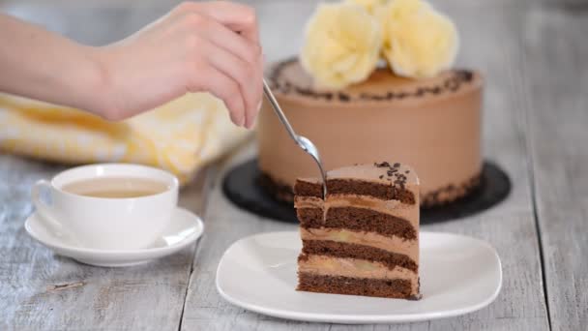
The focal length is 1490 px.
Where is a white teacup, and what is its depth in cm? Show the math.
Pixel: (107, 210)
Endpoints: (36, 206), (173, 210)
Apparent span = √((173 − 36)² + (210 − 206)²) = 137 px
Actual span ≈ 10.3 cm
Distance = focal length × actual span ÷ apparent span = 1490 × 10.3 ÷ 137 = 112.0 cm
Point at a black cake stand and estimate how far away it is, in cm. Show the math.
Pixel: (284, 212)
Endpoints: (224, 193), (505, 196)
Apparent span = √((505 − 224)² + (196 − 193)²) = 281 px
Actual span ≈ 24.3 cm
Distance = focal length × actual span ÷ apparent span = 1490 × 24.3 ÷ 281 = 128.9 cm
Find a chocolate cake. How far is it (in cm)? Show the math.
Pixel: (375, 129)
Endpoints: (257, 127), (480, 131)
Apparent span = √((480 − 257)² + (131 − 127)²) = 223 px
Actual span ≈ 18.5 cm
Distance = focal length × actual span ÷ apparent span = 1490 × 18.5 ÷ 223 = 123.6 cm
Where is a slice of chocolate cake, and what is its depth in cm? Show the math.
Pixel: (361, 231)
Endpoints: (352, 293), (369, 165)
Apparent span = √((369 − 352)² + (293 − 165)²) = 129 px
Actual span ≈ 9.4 cm
Distance = focal length × actual span ÷ apparent span = 1490 × 9.4 ÷ 129 = 108.6 cm
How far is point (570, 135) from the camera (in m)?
1.449
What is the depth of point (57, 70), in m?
1.013
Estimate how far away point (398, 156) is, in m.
1.233
